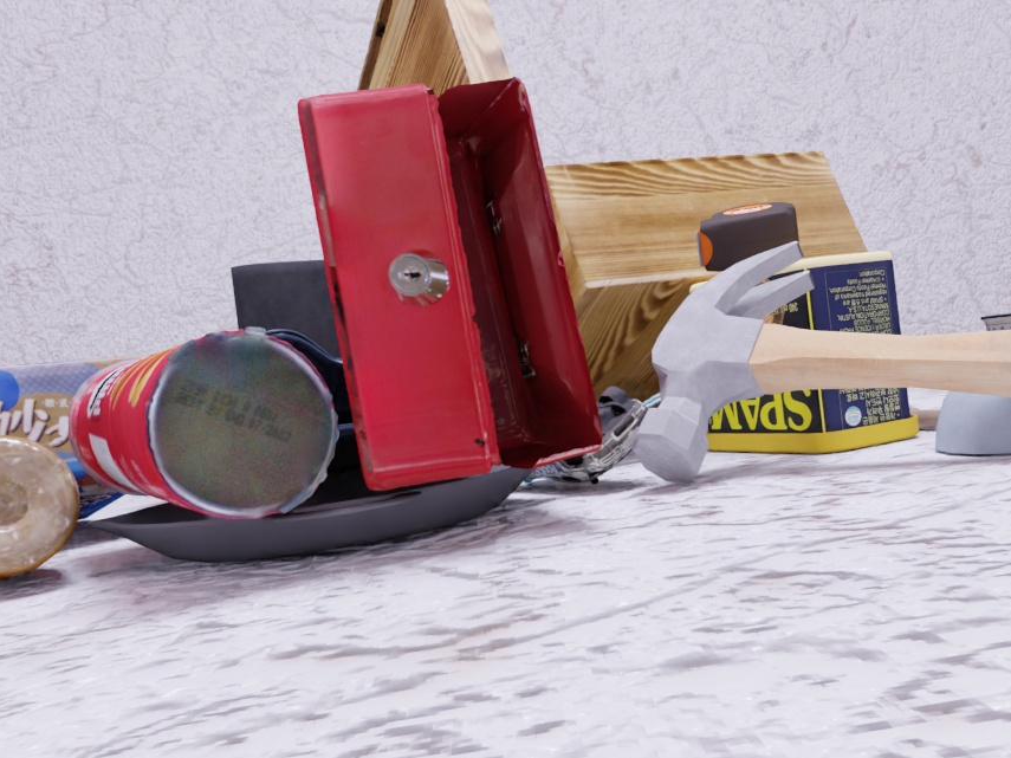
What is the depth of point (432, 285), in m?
0.417
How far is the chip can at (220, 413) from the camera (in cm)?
47.8
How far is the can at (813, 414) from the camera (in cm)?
64.6
